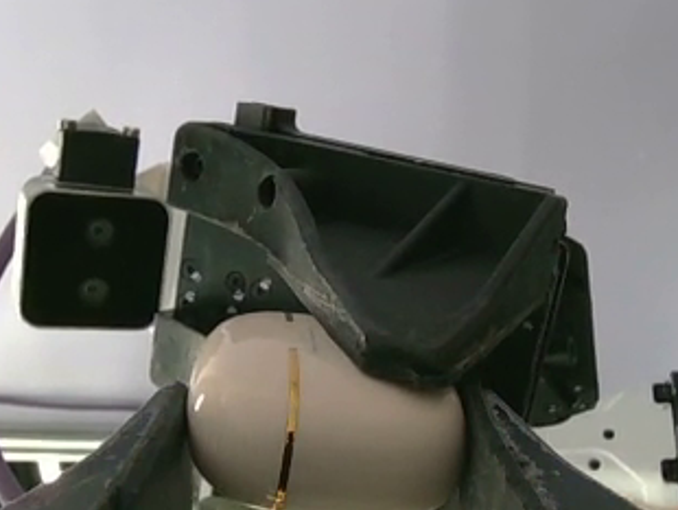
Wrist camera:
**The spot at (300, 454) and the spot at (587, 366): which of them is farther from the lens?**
The spot at (587, 366)

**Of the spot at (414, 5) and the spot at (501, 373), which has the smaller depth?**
The spot at (501, 373)

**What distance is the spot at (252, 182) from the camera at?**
Approximately 20.1cm

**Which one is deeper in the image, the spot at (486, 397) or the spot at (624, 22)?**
The spot at (624, 22)

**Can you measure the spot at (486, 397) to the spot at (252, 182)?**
Approximately 8.9cm

